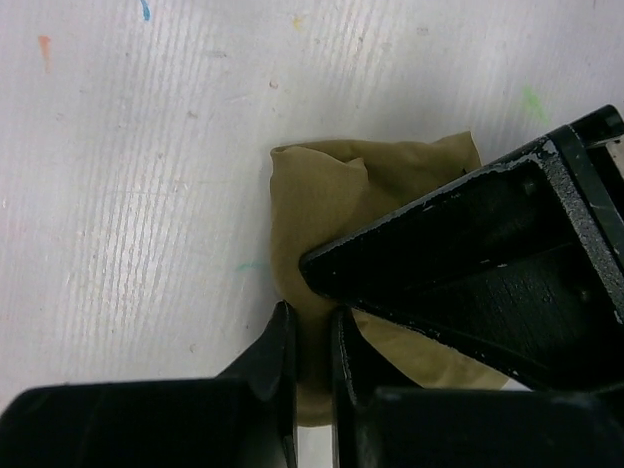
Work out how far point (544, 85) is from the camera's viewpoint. Around 168 mm.
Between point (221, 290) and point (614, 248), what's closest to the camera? Point (614, 248).
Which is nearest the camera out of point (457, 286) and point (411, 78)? Point (457, 286).
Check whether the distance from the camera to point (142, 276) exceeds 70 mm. Yes.
